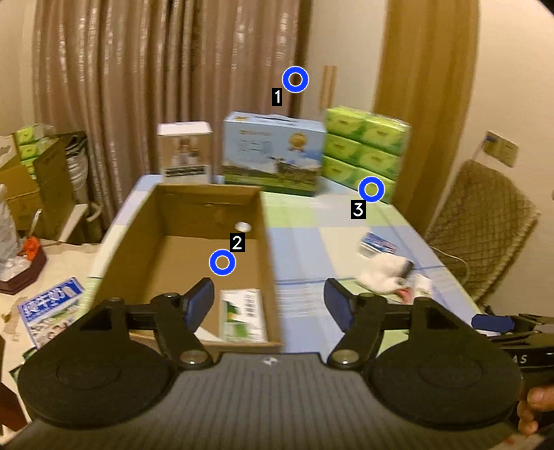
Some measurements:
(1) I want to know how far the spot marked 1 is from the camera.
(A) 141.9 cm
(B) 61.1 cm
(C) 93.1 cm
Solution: (A) 141.9 cm
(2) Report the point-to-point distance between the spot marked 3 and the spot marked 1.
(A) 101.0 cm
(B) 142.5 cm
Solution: (A) 101.0 cm
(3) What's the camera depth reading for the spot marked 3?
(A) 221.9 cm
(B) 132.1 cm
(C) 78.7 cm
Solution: (C) 78.7 cm
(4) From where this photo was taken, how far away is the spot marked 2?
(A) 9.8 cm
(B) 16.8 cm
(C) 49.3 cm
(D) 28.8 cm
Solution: (C) 49.3 cm
